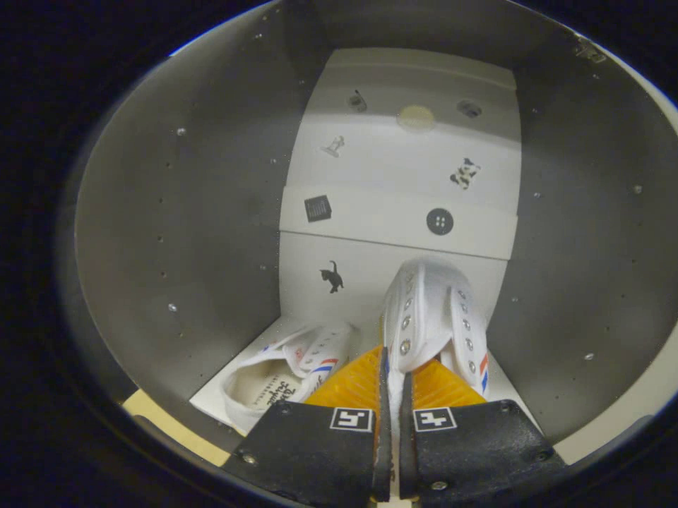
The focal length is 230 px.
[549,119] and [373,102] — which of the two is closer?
[549,119]

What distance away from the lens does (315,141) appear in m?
0.303

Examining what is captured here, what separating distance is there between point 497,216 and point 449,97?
9.28 inches

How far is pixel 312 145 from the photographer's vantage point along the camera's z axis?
12.01 inches

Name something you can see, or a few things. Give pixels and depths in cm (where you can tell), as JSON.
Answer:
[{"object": "open shoe cabinet", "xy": [179, 212]}, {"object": "white cabinet floor", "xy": [207, 398]}, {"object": "back panel", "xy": [404, 176], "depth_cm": 28.2}, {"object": "white sneaker", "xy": [429, 317]}]

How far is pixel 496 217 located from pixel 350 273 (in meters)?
0.228

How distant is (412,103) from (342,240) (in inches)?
10.48

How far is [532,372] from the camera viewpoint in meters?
0.145

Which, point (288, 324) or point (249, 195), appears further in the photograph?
point (288, 324)

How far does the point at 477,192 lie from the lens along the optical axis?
26.0 cm

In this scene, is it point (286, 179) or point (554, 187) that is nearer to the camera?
point (554, 187)

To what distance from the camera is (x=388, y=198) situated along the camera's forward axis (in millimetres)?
292

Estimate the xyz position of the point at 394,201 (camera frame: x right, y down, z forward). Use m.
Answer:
(0.072, -0.081, 0.291)

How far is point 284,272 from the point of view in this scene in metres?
0.346

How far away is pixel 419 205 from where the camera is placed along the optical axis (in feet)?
0.929

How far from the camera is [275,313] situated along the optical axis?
13.62 inches

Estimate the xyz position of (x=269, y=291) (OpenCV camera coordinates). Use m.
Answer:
(-0.106, 0.062, 0.326)

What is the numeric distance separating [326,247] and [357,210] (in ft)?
0.237
